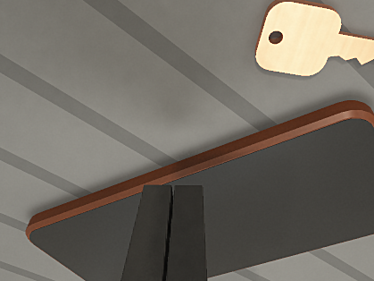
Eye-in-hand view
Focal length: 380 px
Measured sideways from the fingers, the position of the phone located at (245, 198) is 2.3 cm to the right.
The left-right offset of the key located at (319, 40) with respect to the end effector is 4.0 cm to the right.
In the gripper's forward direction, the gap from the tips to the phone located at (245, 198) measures 1.9 cm.
